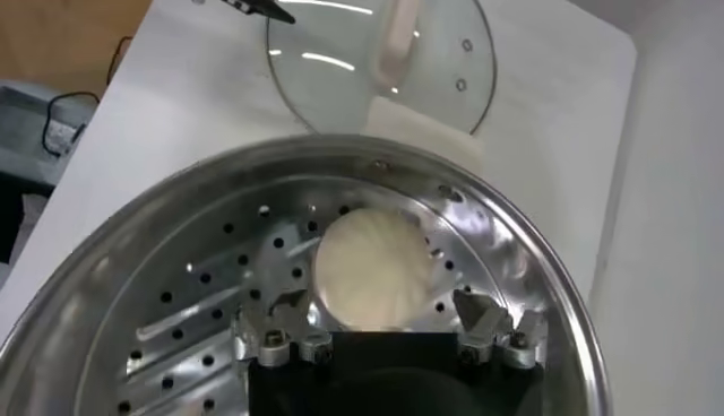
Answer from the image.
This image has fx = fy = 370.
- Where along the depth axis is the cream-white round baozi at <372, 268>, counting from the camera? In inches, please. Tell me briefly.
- The depth of the cream-white round baozi at <372, 268> is 8.4 inches.
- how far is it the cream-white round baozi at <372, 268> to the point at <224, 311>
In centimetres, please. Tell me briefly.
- From the cream-white round baozi at <372, 268> to the point at <224, 311> it is 10.2 centimetres.
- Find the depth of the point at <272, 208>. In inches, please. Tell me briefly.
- In this image, the depth of the point at <272, 208> is roughly 9.3 inches.
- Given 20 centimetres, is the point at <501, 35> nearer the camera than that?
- No.
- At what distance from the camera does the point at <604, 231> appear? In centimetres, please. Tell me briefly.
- The point at <604, 231> sits 48.0 centimetres from the camera.
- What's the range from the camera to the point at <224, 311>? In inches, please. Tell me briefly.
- From the lens, the point at <224, 311> is about 9.3 inches away.
